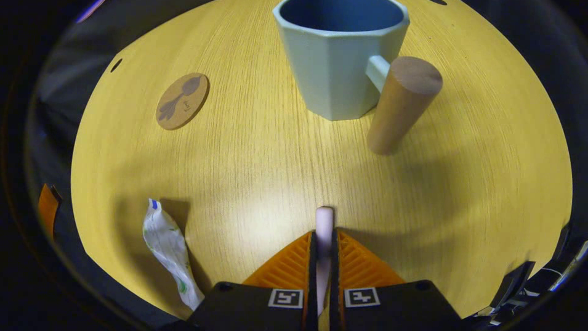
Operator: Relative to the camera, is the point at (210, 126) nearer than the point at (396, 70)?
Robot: no
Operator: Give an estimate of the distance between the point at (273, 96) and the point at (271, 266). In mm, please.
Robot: 162
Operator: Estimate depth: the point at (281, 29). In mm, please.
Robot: 81
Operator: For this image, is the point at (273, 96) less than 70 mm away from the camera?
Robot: no
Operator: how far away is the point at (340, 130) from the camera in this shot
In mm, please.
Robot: 160
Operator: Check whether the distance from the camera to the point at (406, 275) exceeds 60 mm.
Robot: yes
